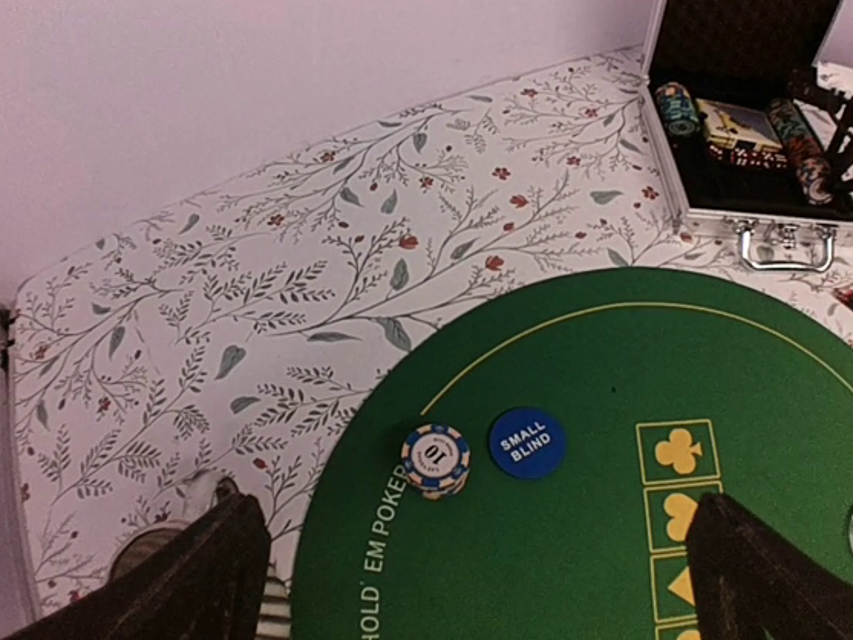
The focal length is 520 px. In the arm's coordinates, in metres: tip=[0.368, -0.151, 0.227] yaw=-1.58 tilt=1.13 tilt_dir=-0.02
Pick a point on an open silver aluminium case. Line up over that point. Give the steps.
Open silver aluminium case: at (709, 225)
Going straight down, the gripper lands at: (472, 592)
Gap right in the image ≈ 0.217 m
Gap up in the image ≈ 0.291 m
Image right, in the arm's axes = (cos(yaw), sin(yaw)) = (cos(-1.58), sin(-1.58)) = (-0.009, -1.000)
Image up, in the arm's axes = (-sin(yaw), cos(yaw)) = (1.000, -0.009)
Move = gap right · image right + gap up · image up = 0.217 · (-0.009, -1.000) + 0.291 · (1.000, -0.009) = (0.289, -0.220) m
New position = tip + move = (0.368, -0.151) + (0.289, -0.220) = (0.657, -0.371) m
Length of the move = √(0.289² + (-0.220)²) = 0.363 m
Lined up before the move (within 0.02 m)? 0.363 ≥ 0.02, so no
